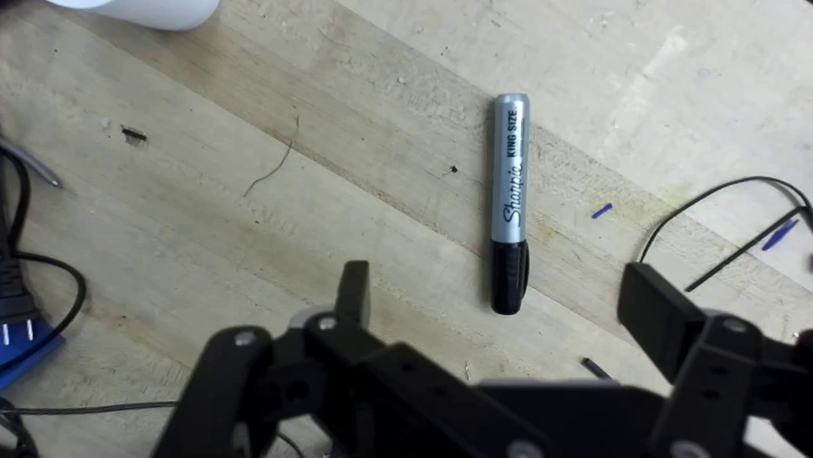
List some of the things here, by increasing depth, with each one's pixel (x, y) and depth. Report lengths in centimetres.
gray metal pen: [510, 259], 29.2 cm
gray metal pen: [40, 168], 31.4 cm
black power plug: [17, 305], 32.1 cm
blue plastic object: [19, 341], 32.2 cm

